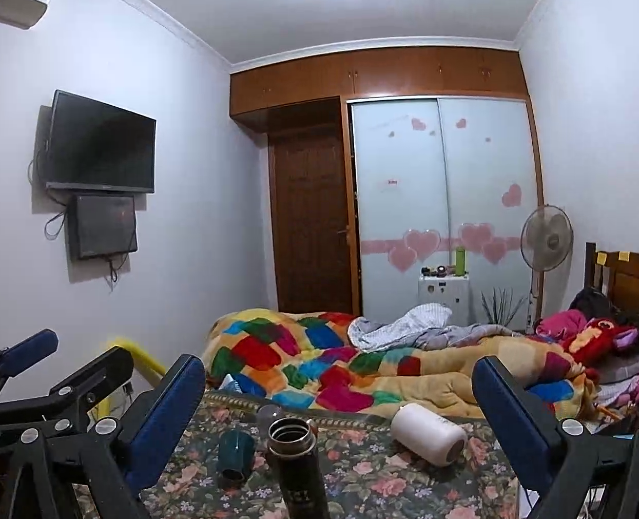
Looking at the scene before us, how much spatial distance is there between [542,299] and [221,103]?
310.9cm

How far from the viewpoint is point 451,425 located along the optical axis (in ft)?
1.51

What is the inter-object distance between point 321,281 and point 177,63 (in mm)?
2363

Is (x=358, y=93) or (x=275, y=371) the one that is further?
(x=358, y=93)

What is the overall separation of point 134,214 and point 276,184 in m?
1.90

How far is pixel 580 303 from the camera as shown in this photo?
1169 mm

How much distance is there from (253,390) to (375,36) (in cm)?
259.8

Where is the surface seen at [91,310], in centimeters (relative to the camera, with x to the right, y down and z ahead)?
(-108.4, 22.7, 120.5)

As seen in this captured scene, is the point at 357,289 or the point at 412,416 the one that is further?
the point at 357,289

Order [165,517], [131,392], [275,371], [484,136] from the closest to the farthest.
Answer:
[165,517], [275,371], [131,392], [484,136]

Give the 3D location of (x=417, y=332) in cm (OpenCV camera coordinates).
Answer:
(36.5, 27.2, 112.8)

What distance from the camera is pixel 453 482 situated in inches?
15.98

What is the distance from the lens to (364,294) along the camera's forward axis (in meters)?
2.48

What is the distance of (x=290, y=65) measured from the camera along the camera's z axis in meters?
2.38

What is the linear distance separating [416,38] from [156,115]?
80.92 inches

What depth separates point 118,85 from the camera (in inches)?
50.51

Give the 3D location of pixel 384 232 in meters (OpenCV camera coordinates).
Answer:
(0.497, -0.210, 2.399)

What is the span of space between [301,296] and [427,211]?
158.4cm

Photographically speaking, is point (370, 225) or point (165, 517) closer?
point (165, 517)

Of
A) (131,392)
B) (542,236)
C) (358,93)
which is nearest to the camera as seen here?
(131,392)

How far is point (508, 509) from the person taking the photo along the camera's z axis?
0.35m

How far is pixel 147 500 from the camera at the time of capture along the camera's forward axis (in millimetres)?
430

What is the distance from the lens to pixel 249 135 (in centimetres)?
296.1
